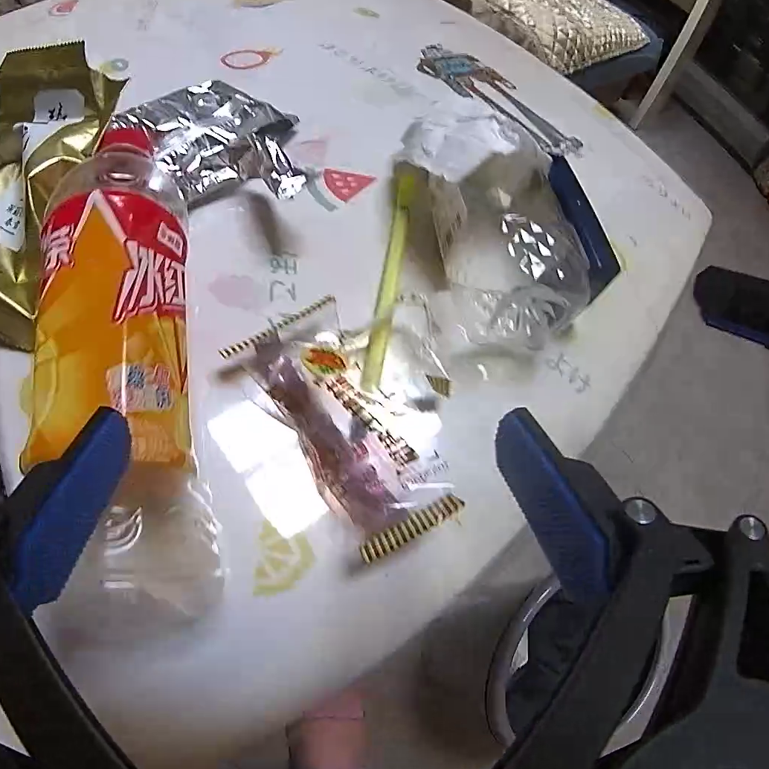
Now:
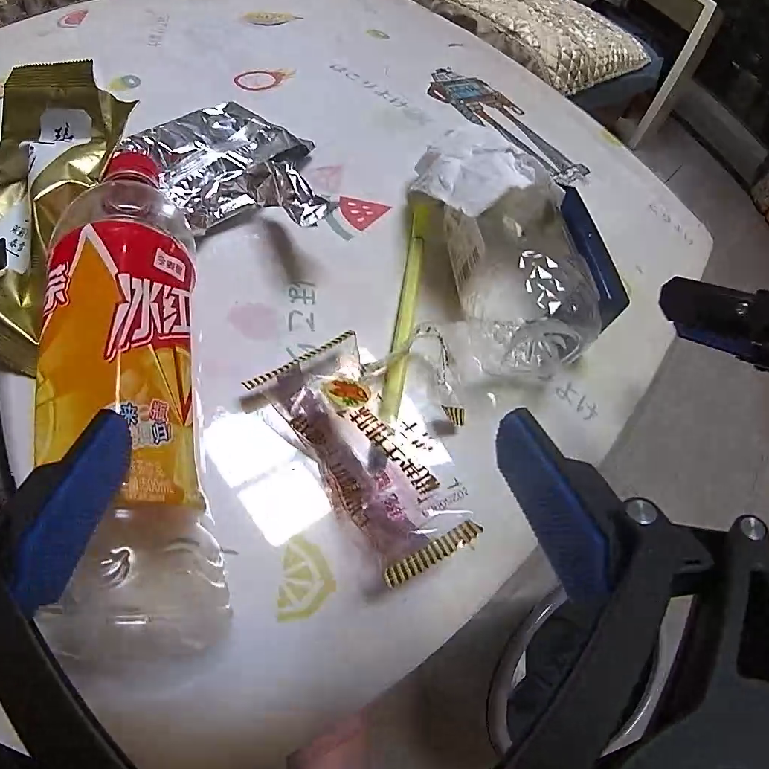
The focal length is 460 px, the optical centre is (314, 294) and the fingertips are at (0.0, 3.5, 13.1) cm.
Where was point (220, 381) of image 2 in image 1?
[204, 350]
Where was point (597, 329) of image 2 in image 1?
[587, 296]
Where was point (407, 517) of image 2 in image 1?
[386, 490]
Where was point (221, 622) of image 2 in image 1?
[212, 588]
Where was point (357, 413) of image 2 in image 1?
[333, 381]
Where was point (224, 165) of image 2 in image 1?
[207, 140]
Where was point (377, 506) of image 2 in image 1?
[356, 477]
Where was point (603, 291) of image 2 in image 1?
[593, 259]
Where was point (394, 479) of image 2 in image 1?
[372, 450]
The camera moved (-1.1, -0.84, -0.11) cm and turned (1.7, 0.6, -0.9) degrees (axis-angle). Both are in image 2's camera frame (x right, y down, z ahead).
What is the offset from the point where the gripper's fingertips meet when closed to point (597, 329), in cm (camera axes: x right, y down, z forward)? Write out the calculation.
Same point in image 1: (587, 296)
Lens distortion: too large to triangulate
Estimated depth ~ 19.2 cm
Right of the camera ~ 13.7 cm
Down from the camera ~ 1.7 cm
Offset = (right, down, depth) - fingertips = (13.7, 1.7, 19.2) - (0.0, 3.5, 13.1) = (13.7, -1.8, 6.1) cm
Is that point where the fingertips would close? no
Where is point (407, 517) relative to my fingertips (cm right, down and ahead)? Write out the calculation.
Same point in image 1: (386, 490)
Lens distortion: too large to triangulate
Estimated depth ~ 15.1 cm
Right of the camera ~ 3.4 cm
Down from the camera ~ 8.1 cm
Offset = (right, down, depth) - fingertips = (3.4, 8.1, 15.1) - (0.0, 3.5, 13.1) = (3.4, 4.6, 2.0) cm
Is that point where the fingertips would close? no
